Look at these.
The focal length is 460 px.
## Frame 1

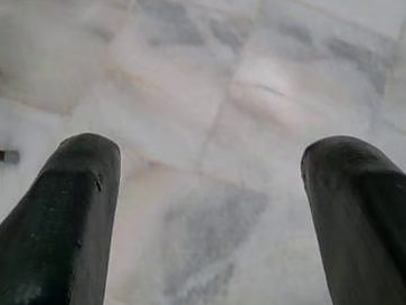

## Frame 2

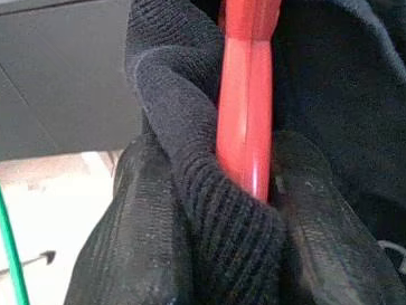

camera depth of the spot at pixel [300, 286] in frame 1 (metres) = 0.738
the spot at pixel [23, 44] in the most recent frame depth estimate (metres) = 0.551
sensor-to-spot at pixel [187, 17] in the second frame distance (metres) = 0.087
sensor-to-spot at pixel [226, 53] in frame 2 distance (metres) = 0.070
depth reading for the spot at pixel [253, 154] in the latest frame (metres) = 0.066
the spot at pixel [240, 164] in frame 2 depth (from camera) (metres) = 0.066
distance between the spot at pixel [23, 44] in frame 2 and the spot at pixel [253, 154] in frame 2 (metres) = 0.555
